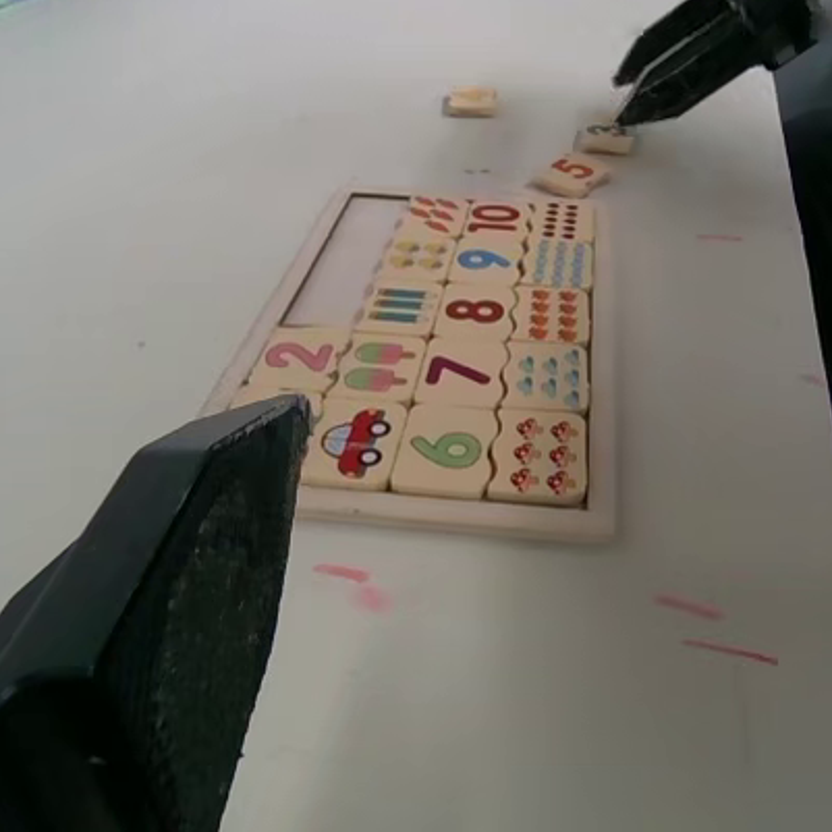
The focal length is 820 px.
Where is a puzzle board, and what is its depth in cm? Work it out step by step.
Location: (442, 324)
Edge pixels: (237, 356), (612, 371)
Apparent size = sqrt((612 - 237)^2 + (371 - 356)^2) = 375 px
Physical size ≈ 12.9 cm
Depth = focal length * physical size / apparent size = 820 * 12.9 / 375 = 28.2 cm
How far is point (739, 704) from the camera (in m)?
0.187
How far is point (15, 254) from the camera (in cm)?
33.1
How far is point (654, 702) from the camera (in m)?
0.186
